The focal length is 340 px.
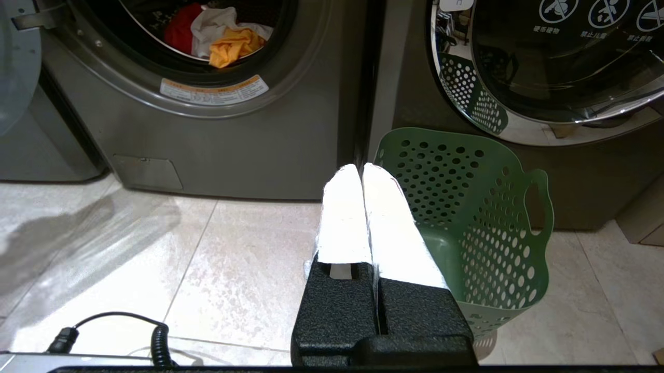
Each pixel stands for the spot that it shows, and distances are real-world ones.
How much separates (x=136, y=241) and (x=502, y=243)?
842 millimetres

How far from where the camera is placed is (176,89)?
731 mm

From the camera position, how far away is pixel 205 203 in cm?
93.5

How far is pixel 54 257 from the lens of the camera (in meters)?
0.81

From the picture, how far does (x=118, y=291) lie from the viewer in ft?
2.47

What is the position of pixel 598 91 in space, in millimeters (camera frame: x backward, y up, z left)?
(-604, 173, -480)

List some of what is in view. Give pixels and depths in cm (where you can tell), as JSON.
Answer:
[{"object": "coiled cable", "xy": [161, 344]}, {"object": "basket", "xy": [483, 217], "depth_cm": 73.0}]

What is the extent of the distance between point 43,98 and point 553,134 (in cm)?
111.5

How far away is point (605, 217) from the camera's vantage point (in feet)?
2.76

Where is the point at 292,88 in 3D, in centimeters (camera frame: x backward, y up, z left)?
(-68.2, 19.9, 8.2)

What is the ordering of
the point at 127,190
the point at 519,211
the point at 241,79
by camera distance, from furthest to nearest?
the point at 127,190
the point at 241,79
the point at 519,211

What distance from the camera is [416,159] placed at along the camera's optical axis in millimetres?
739

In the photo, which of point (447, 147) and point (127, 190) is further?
point (127, 190)

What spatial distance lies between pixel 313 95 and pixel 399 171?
25.5 centimetres

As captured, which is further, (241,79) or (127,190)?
(127,190)

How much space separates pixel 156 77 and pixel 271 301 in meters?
0.55

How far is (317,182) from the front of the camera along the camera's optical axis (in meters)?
0.88

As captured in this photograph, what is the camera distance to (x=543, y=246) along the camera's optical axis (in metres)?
0.51
